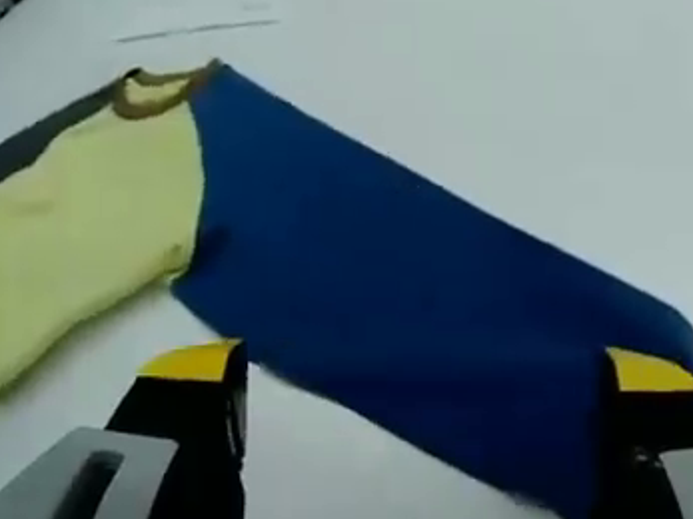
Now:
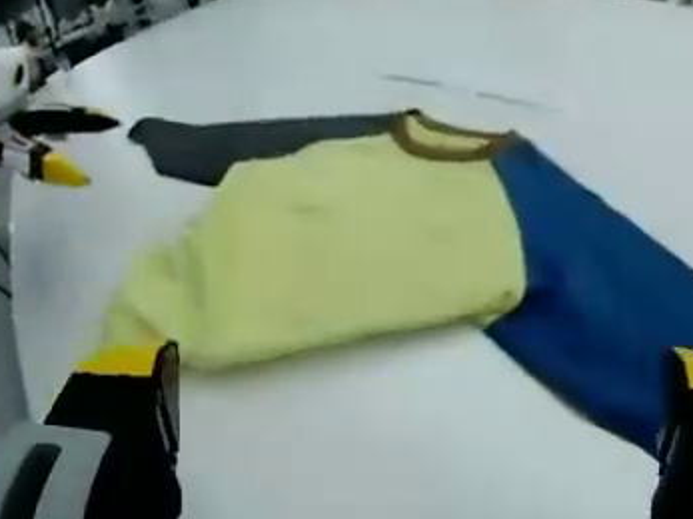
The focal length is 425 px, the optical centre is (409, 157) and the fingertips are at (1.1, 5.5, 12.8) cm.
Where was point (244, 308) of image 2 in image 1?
out of view
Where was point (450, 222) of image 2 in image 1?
[144, 182]
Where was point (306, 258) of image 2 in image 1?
[37, 260]
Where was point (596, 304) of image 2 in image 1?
[271, 236]
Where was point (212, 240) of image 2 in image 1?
out of view
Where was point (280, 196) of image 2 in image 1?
[17, 203]
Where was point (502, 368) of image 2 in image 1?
[191, 326]
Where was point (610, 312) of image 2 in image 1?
[284, 241]
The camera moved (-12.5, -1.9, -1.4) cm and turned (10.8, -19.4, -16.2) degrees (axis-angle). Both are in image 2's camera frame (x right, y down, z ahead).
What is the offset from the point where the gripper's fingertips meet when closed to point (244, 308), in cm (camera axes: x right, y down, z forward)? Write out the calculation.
Match in image 1: out of view, so can't triangulate
Depth by eye ~ 23.9 cm
Right of the camera ~ -10.3 cm
Down from the camera ~ 9.4 cm
Offset = (right, down, depth) - fingertips = (-10.3, 9.4, 23.9) - (1.1, 5.5, 12.8) = (-11.4, 3.9, 11.1) cm
Is that point where the fingertips would close? no
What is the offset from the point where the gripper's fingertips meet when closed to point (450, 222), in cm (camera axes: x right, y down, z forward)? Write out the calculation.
Match in image 1: (144, 182)
Lens distortion: too large to triangulate
Depth by eye ~ 30.6 cm
Right of the camera = (x - centre x) * depth / focal length = (450 - 409) * 30.6 / 425 = 3.0 cm
Down from the camera = (y - centre y) * depth / focal length = (222 - 157) * 30.6 / 425 = 4.7 cm
Offset = (right, down, depth) - fingertips = (3.0, 4.7, 30.6) - (1.1, 5.5, 12.8) = (1.9, -0.8, 17.8) cm
Is that point where the fingertips would close? no
